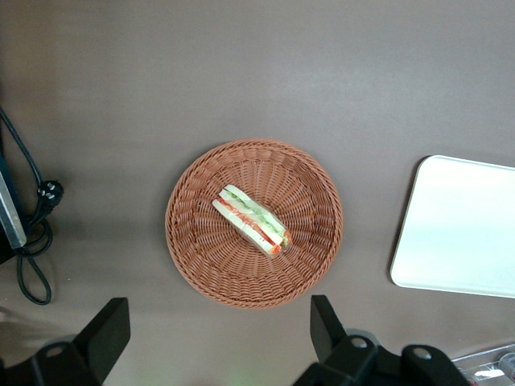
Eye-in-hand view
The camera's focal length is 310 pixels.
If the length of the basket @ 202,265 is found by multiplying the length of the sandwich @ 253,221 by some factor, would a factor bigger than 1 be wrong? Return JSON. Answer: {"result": "no"}
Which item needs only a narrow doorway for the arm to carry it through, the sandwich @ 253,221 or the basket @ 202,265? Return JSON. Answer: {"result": "the sandwich"}
